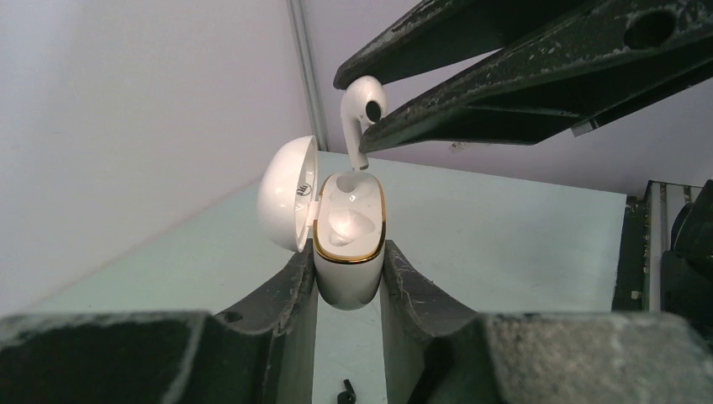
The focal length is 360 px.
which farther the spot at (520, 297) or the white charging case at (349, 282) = the spot at (520, 297)
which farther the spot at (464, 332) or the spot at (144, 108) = the spot at (144, 108)
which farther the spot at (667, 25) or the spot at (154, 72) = the spot at (154, 72)
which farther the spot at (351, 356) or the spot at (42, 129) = the spot at (42, 129)
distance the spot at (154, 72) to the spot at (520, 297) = 67.5 centimetres
